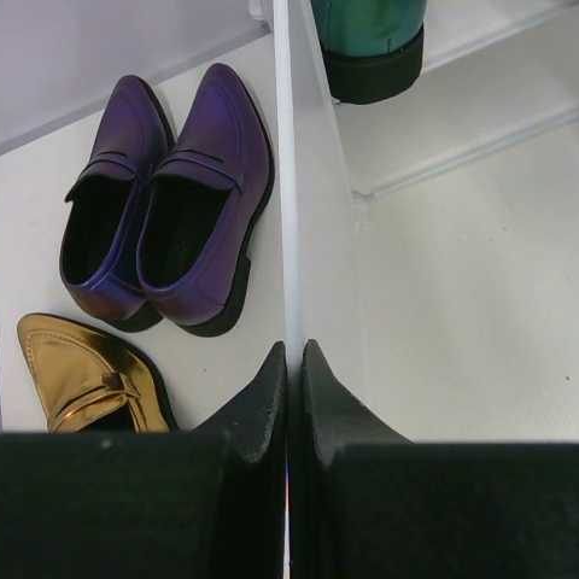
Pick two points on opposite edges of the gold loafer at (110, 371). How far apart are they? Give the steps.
Real size ≈ 12.4 cm
Edges: (31, 373), (159, 371)
Size in pixels = √((159 − 31)² + (373 − 371)²) = 128 px
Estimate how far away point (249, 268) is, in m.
0.49
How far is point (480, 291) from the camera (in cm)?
43.4
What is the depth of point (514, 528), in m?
0.03
